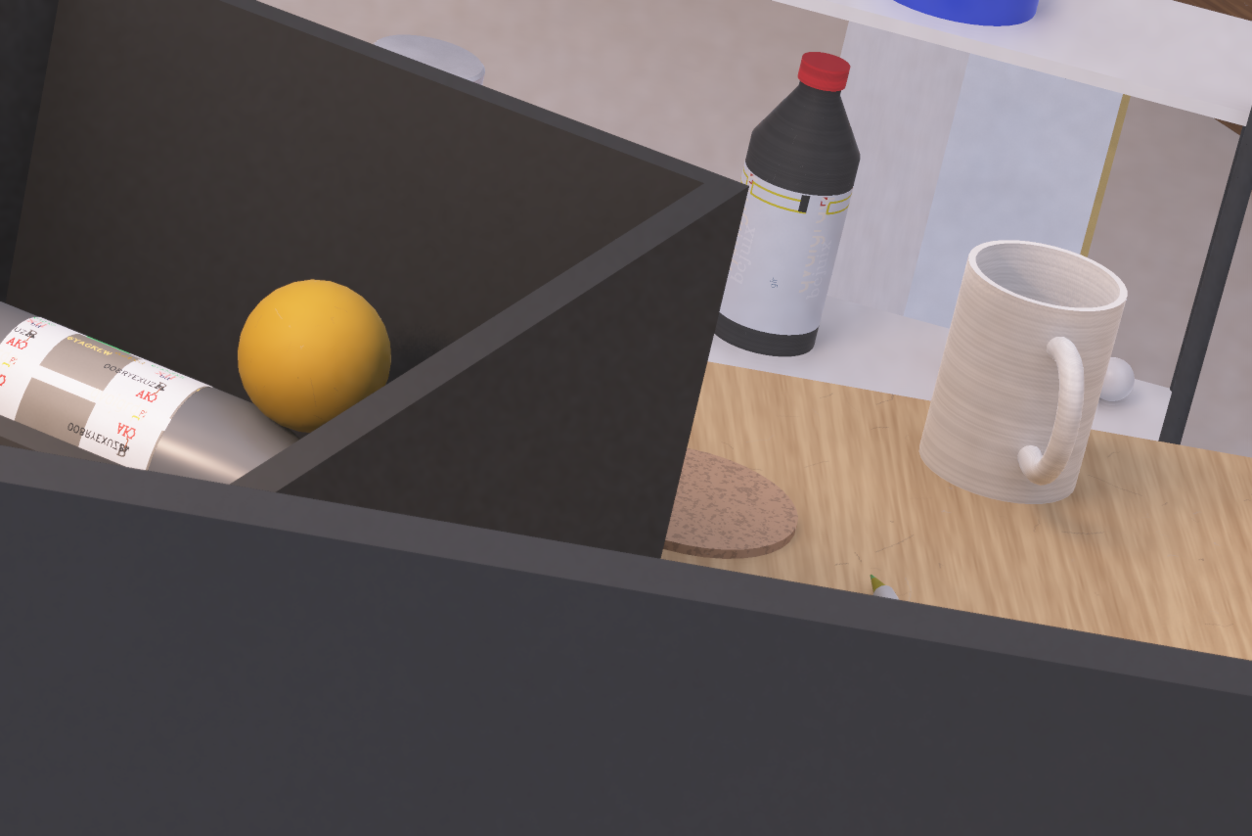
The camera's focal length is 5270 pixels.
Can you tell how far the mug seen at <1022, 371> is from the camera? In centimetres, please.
That's 213 centimetres.
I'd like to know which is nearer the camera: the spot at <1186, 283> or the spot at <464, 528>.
The spot at <464, 528>, I think.
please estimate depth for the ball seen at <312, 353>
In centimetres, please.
Close to 190 centimetres.
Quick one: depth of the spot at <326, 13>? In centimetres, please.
The spot at <326, 13> sits about 505 centimetres away.
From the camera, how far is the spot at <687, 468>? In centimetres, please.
Somewhere near 211 centimetres.
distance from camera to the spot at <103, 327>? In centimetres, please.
About 207 centimetres.
